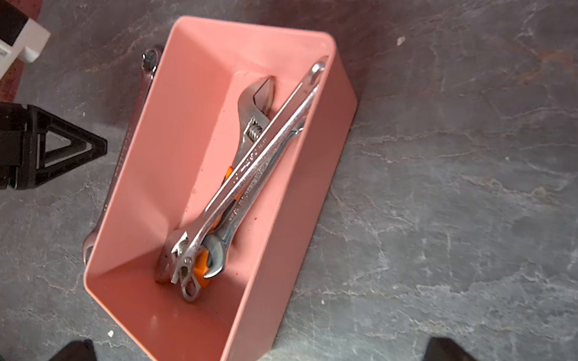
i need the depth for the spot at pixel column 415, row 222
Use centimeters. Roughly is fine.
The distance between the camera and the spot at pixel column 415, row 222 comes out to 26 centimeters.
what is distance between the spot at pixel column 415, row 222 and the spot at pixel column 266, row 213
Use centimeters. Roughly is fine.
The distance of the spot at pixel column 415, row 222 from the spot at pixel column 266, row 213 is about 12 centimeters.
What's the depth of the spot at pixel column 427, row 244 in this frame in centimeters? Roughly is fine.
The spot at pixel column 427, row 244 appears at a camera distance of 26 centimeters.
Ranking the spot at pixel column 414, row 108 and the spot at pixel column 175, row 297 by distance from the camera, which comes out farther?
Of the spot at pixel column 414, row 108 and the spot at pixel column 175, row 297, the one sitting further away is the spot at pixel column 175, row 297.
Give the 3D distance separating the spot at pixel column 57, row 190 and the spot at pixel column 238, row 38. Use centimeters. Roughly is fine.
The actual distance between the spot at pixel column 57, row 190 and the spot at pixel column 238, row 38 is close to 38 centimeters.
